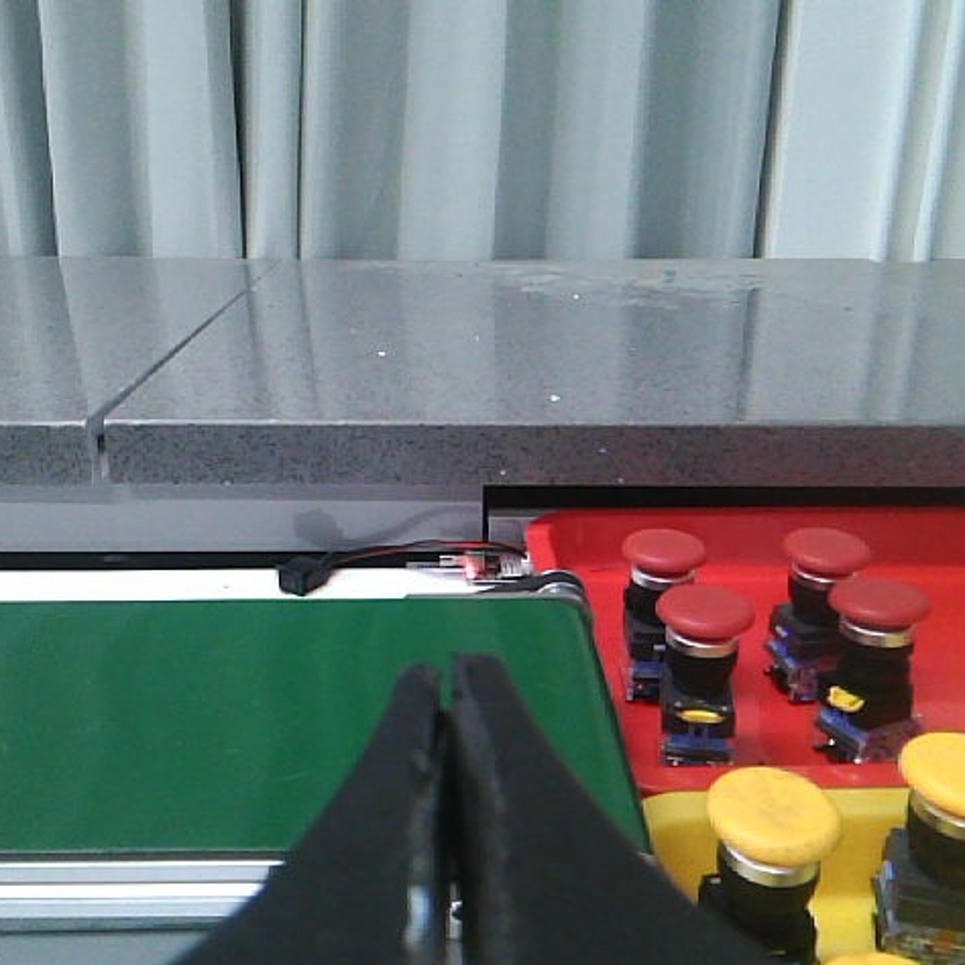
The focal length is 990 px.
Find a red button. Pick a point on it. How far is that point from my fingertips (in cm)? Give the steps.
Where the fingertips would meet: at (458, 738), depth ≈ 11.7 cm
Red button: at (705, 611), depth ≈ 40.1 cm
Ahead = object depth − fingertip depth = 40.1 − 11.7 = 28.4 cm
Right of the fingertips ≈ 10.1 cm
Down from the fingertips ≈ 2.6 cm
Distance = √(ahead² + right² + down²) = √(28.4² + 10.1² + 2.6²) = 30.3 cm
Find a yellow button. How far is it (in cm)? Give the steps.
Location: (774, 815)
Opposite edges: (709, 817), (839, 817)
Size in pixels = 839 − 709 = 130 px
Real size ≈ 3.7 cm
Depth = focal length × real size / size in pixels = 990 × 3.7 / 130 = 28.2 cm
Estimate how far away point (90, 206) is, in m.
1.148
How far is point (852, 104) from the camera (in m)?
1.077
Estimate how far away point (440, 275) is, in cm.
104.5
